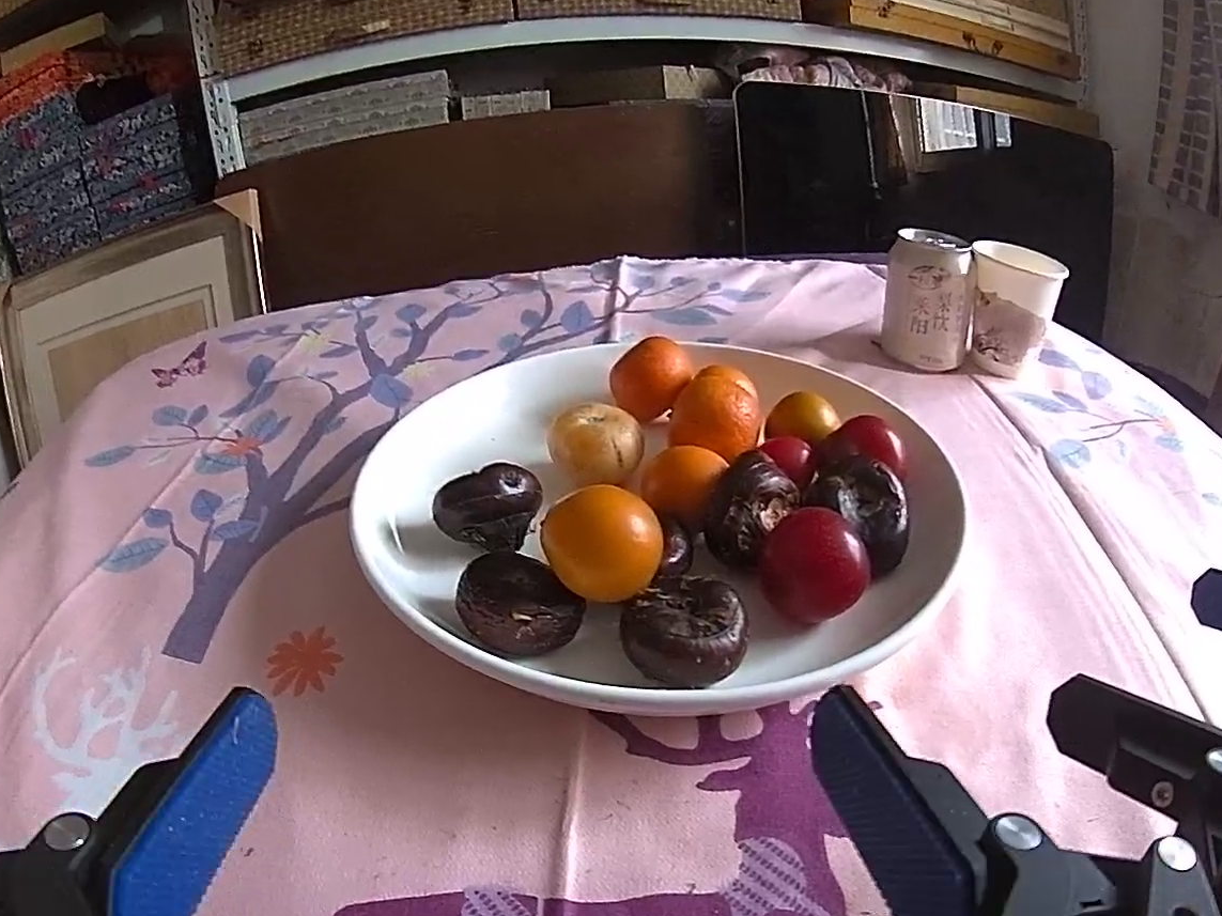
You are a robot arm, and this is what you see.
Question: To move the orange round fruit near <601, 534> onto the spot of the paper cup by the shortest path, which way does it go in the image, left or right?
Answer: right

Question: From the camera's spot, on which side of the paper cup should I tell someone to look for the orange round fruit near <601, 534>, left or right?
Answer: left

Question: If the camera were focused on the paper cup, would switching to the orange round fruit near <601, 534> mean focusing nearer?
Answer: yes

